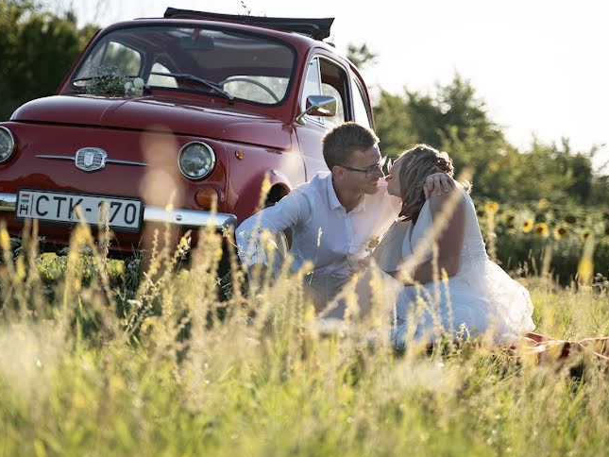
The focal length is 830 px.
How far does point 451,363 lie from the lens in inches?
123

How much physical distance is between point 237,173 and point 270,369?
71.2 inches

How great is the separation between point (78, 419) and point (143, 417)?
0.16 metres

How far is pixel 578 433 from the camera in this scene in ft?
8.84

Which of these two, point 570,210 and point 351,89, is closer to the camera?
point 351,89

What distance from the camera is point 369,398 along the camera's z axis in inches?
104

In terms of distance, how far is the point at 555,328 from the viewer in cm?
513

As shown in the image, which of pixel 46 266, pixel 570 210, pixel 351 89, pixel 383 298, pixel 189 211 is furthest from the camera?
pixel 570 210

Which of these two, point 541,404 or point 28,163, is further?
point 28,163

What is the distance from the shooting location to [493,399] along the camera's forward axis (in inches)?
111

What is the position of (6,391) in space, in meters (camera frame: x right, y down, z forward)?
(-0.79, 0.43, 2.15)

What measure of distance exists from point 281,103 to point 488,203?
5.97 m

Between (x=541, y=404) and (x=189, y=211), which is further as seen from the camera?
(x=189, y=211)

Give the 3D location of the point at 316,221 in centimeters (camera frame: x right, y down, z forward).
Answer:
(7, -4, 455)

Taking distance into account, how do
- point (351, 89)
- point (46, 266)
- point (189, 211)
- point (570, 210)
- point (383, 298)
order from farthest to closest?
point (570, 210)
point (351, 89)
point (46, 266)
point (189, 211)
point (383, 298)

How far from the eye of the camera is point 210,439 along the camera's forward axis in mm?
2139

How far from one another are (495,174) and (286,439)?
2039 centimetres

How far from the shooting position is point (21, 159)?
444 centimetres

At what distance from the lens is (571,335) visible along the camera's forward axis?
4.60 meters

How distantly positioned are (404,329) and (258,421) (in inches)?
70.0

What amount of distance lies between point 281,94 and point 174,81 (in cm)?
74

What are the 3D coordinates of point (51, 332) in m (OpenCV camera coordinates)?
(-0.77, 0.32, 2.48)

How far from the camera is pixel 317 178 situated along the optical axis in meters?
4.65
